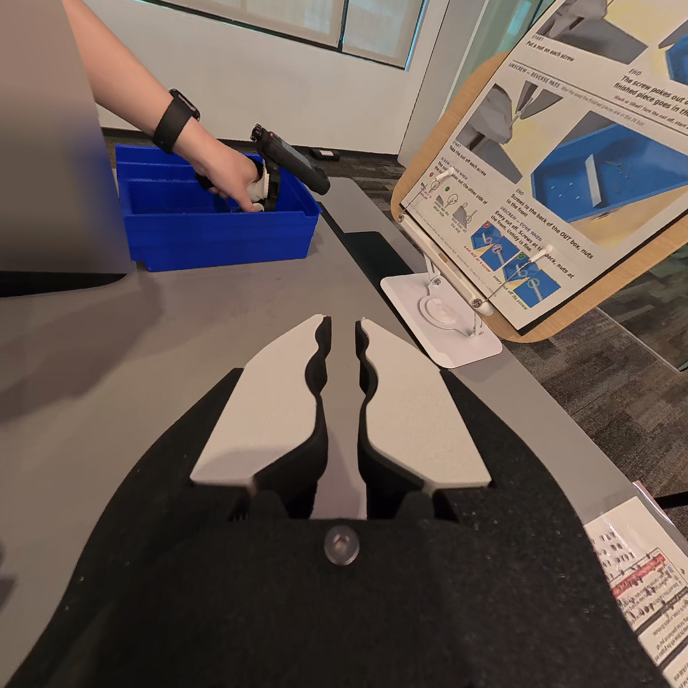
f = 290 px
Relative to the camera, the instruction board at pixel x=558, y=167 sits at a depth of 0.316 m.
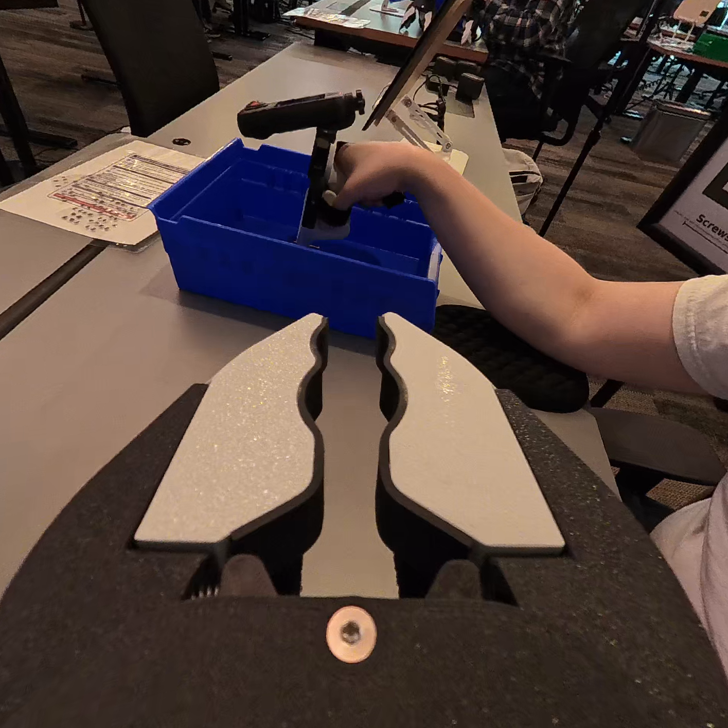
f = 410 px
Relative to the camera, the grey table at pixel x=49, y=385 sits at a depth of 0.350 m.
